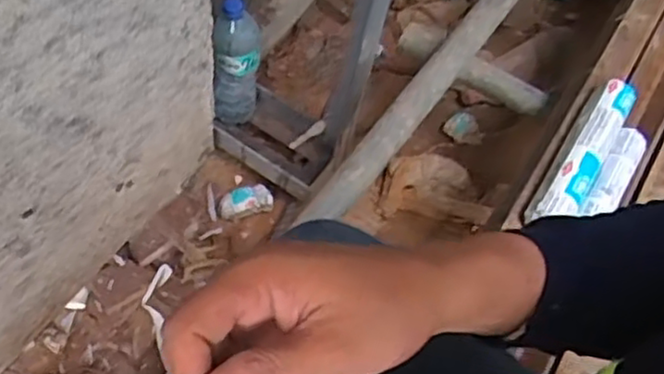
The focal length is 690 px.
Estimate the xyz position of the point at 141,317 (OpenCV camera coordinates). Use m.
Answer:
(-0.316, 0.215, 1.104)

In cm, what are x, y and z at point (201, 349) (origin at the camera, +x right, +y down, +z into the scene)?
(-5.4, 6.6, 27.4)

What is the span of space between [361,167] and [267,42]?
24.12 inches

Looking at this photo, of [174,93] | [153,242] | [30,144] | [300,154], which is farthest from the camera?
[300,154]

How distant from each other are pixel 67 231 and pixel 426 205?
0.684 metres

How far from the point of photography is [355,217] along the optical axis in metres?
1.302

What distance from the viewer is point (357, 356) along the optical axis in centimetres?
28.5

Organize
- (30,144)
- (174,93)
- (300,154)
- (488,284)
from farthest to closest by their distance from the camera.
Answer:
(300,154), (174,93), (30,144), (488,284)

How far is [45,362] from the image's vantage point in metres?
1.070

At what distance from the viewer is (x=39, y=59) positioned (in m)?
0.665

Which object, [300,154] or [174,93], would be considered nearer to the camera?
[174,93]

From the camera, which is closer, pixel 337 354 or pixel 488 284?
pixel 337 354

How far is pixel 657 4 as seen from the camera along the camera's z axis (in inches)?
46.24

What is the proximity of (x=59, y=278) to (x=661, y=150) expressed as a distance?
0.839 m

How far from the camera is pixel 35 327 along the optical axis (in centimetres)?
100.5

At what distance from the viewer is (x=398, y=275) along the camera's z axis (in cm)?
30.3

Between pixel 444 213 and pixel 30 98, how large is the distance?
2.763ft

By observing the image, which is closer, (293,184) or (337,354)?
(337,354)

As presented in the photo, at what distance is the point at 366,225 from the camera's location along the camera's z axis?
130.6cm

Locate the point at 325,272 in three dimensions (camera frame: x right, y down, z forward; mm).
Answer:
(-4, 36, 291)

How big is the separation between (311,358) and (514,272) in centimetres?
12.1

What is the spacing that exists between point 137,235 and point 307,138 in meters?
0.368

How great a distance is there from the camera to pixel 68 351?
1085 millimetres
